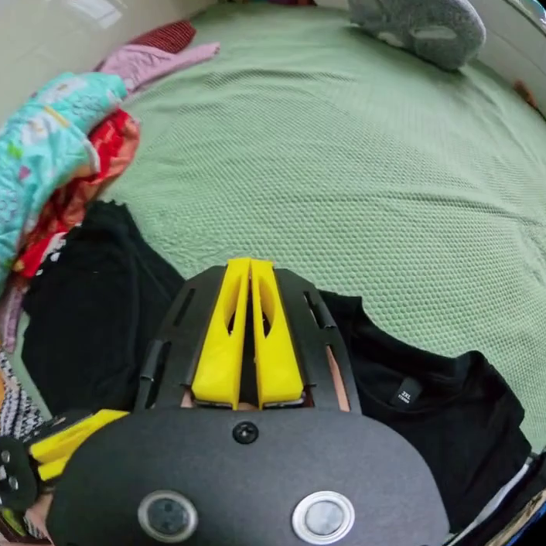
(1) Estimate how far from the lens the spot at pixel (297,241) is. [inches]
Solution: 8.3
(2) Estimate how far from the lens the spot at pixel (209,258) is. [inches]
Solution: 8.5
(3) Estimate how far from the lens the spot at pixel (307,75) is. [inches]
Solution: 11.0
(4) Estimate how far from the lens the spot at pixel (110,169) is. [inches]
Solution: 10.8
